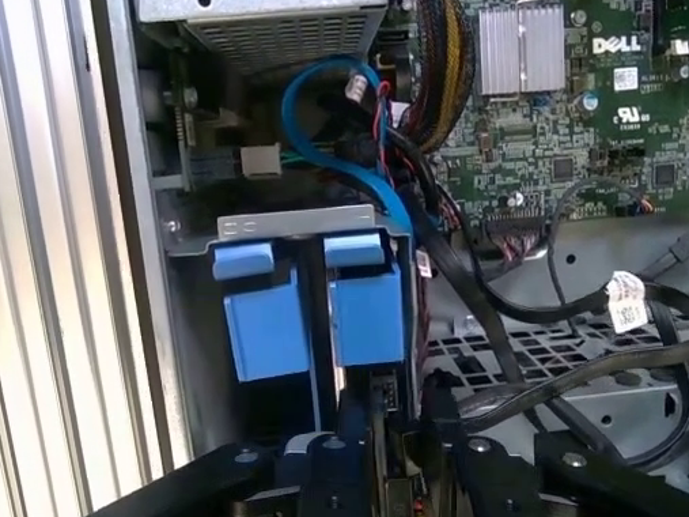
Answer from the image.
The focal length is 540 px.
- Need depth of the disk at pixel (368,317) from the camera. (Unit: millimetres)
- Around 157 mm.
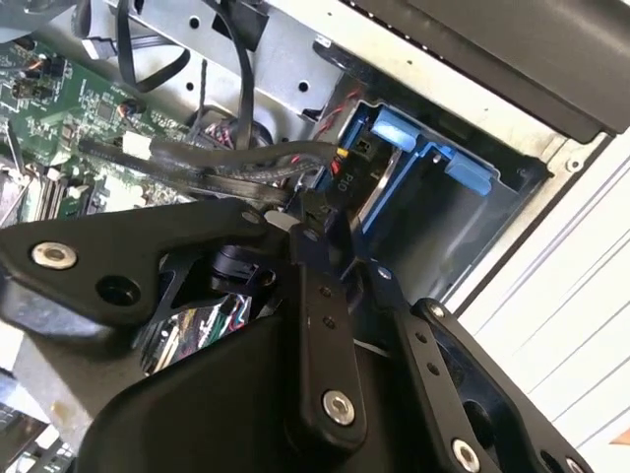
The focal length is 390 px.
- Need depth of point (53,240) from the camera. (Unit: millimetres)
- Around 71 mm.
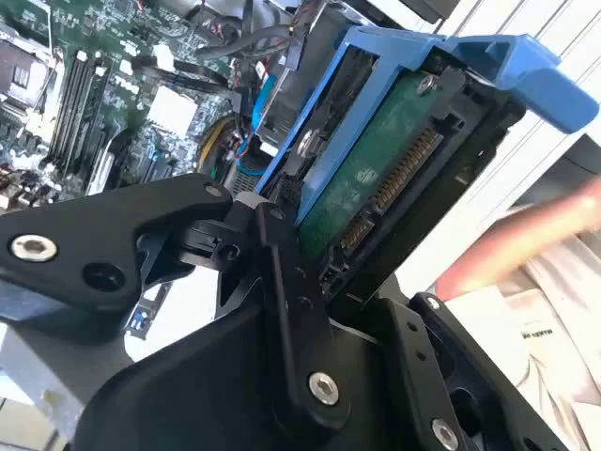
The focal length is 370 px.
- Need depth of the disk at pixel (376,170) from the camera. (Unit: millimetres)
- Around 99 mm.
